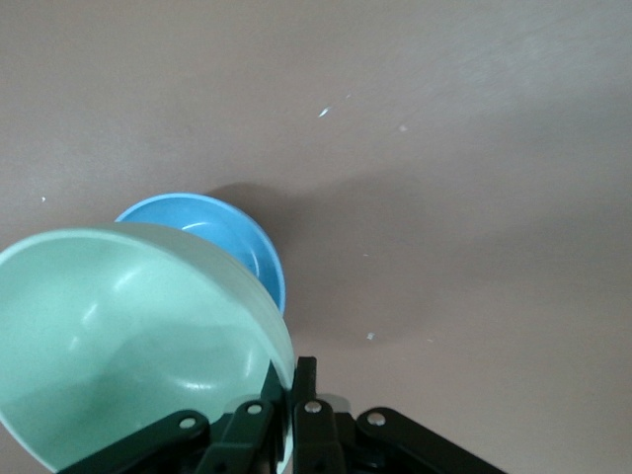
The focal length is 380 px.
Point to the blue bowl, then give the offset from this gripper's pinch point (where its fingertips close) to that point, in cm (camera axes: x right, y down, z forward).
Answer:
(232, 242), offset (-5.3, -5.7, 12.2)

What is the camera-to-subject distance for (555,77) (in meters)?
0.26

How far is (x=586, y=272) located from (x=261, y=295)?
0.892 ft

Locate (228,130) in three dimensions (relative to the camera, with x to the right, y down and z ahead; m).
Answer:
(-0.067, -0.081, 0.286)

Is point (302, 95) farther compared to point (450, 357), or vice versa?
point (450, 357)

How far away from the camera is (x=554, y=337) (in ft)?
1.00

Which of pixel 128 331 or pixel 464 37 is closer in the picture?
pixel 128 331

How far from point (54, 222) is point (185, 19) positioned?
192 mm

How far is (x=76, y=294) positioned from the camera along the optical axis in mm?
159

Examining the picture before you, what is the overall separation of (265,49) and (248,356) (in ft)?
0.70

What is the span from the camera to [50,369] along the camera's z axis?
0.15m

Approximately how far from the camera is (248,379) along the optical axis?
180mm

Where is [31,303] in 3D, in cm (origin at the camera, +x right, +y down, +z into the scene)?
(-11.1, 2.5, 14.6)

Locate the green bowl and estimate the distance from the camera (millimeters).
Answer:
(129,337), 177 millimeters

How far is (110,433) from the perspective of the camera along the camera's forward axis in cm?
16.5

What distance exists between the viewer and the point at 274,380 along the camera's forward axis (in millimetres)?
137

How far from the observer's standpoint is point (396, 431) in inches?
4.07

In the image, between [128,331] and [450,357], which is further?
[450,357]

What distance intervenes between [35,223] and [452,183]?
336mm
